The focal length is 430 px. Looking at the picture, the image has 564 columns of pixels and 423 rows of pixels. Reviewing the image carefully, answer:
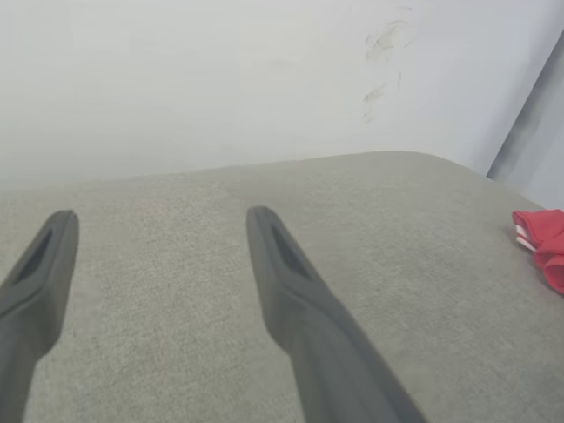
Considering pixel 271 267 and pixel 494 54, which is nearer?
pixel 271 267

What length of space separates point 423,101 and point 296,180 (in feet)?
1.763

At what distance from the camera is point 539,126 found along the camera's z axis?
3.664 feet

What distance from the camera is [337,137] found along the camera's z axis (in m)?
0.820

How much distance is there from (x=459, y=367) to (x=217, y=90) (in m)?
0.467

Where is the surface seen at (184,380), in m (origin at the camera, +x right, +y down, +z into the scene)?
(-0.052, 0.091, 0.226)

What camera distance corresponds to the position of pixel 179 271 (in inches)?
11.69

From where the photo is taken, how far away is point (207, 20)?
0.547 m

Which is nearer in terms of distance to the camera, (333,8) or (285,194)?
(285,194)

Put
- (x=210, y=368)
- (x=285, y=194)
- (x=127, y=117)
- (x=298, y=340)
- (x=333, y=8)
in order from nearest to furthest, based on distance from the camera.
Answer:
(x=298, y=340), (x=210, y=368), (x=285, y=194), (x=127, y=117), (x=333, y=8)

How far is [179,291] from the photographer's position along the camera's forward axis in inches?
11.03

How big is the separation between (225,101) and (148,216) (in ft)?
1.091

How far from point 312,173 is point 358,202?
7.3cm

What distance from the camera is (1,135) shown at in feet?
1.503

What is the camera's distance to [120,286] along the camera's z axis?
0.882ft

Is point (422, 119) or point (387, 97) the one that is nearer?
point (387, 97)

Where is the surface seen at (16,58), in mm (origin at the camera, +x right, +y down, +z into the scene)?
(-300, -176, 426)

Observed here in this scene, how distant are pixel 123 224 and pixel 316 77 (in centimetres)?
48.2

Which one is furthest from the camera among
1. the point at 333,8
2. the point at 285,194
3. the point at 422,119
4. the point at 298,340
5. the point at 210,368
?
the point at 422,119

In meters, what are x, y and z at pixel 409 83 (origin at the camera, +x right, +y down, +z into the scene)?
(0.233, -0.241, 0.853)

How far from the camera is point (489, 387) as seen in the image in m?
0.286

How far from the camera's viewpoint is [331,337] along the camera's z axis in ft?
0.242

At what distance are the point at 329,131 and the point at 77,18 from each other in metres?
0.481
